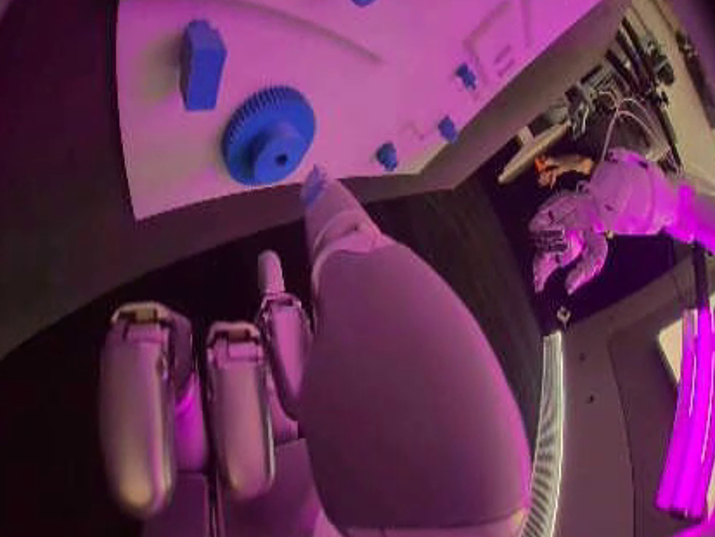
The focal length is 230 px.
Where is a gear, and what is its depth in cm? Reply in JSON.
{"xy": [269, 135], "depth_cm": 11.6}
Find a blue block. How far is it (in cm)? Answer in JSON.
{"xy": [201, 66], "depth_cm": 5.6}
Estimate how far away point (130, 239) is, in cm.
13.1
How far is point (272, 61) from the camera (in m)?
0.092
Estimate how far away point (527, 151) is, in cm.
107.6
